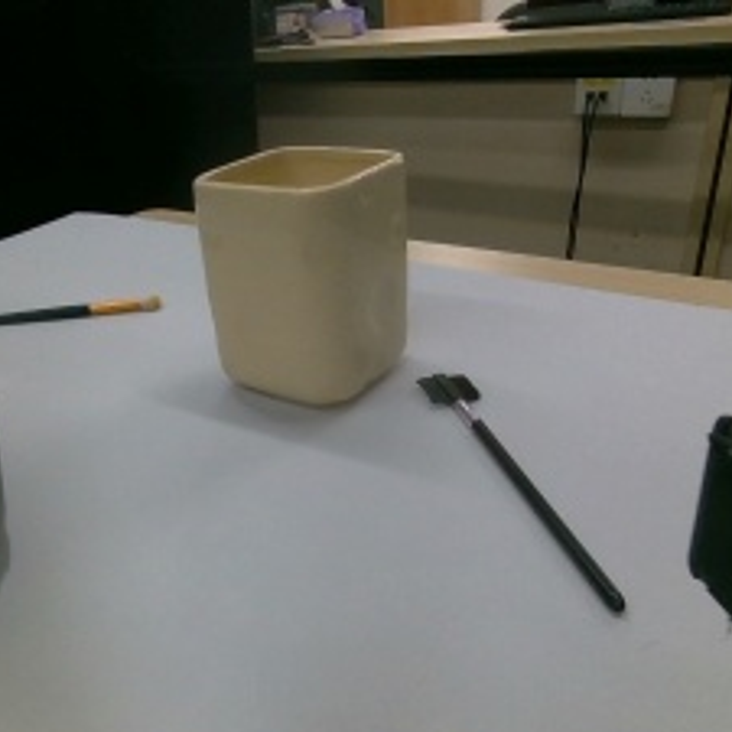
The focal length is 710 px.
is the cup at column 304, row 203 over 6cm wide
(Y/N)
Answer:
Y
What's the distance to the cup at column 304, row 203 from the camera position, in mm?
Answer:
297
